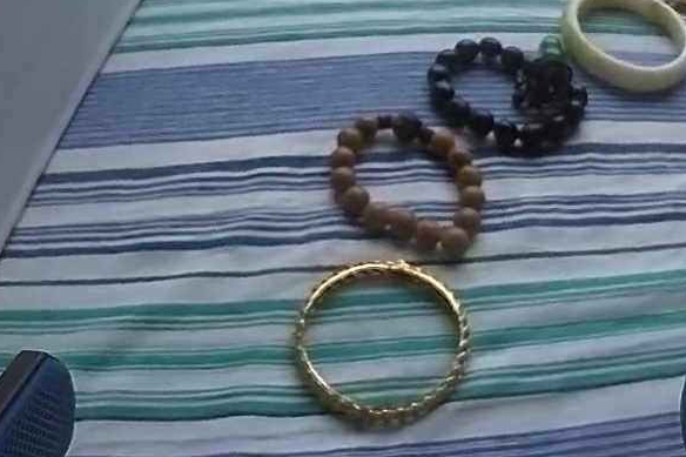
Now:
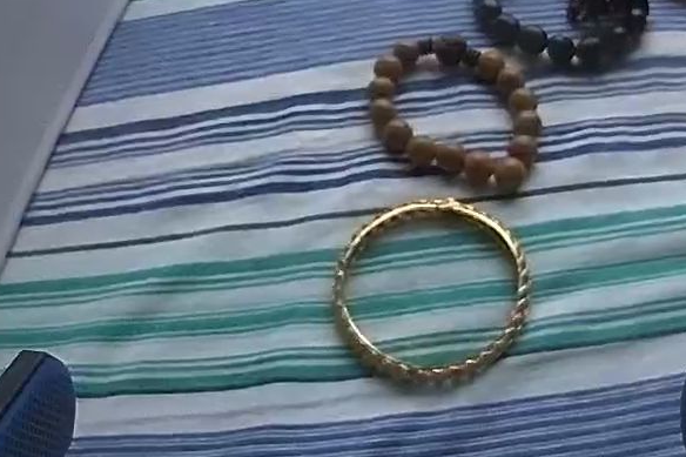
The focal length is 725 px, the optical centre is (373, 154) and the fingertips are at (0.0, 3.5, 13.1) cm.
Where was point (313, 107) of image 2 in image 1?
[279, 170]
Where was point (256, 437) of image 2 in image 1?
out of view
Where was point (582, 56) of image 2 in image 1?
[524, 140]
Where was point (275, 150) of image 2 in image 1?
[243, 207]
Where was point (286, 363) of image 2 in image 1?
[248, 399]
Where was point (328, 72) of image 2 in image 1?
[294, 138]
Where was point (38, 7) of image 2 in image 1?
[32, 55]
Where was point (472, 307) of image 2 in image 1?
[417, 358]
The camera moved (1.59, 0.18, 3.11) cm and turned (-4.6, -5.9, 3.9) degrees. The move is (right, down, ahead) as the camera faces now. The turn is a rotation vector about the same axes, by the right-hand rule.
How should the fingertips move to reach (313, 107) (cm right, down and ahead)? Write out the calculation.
Same point in image 1: (279, 170)
Lens distortion: small
With the camera's turn undone = (279, 170) rotated by (4.6, 5.9, -3.9) degrees = (353, 116)
Parallax in x = 353 − 313 = 40 px
Pixels from centre = 353 − 373 = -20 px
Depth = (focal length × move right − pixels from centre × move ahead) ÷ parallax = (725 × 1.59 − (-20) × 3.11) ÷ 40 = (1152.75 − (-62.2)) ÷ 40 = 1214.95 ÷ 40 = 30.4 cm
Right of the camera = (x − centre x) × depth ÷ focal length = (313 − 373) × 30.4 ÷ 725 = -2.5 cm
Down from the camera = (y − centre y) × depth ÷ focal length = (107 − 154) × 30.4 ÷ 725 = -2.0 cm
From the fingertips = (right, down, depth) − fingertips = (-2.5, -2.0, 30.4) − (0.0, 3.5, 13.1) = (-2.5, -5.5, 17.3) cm
Would closing now pinch that exact spot? no
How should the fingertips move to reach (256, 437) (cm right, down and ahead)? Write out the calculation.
Same point in image 1: out of view, so can't triangulate
Depth ≈ 22.3 cm
Right of the camera ≈ -3.8 cm
Down from the camera ≈ 9.3 cm
From the fingertips = (right, down, depth) − fingertips = (-3.8, 9.3, 22.3) − (0.0, 3.5, 13.1) = (-3.8, 5.8, 9.2) cm
Would closing now pinch that exact spot? no
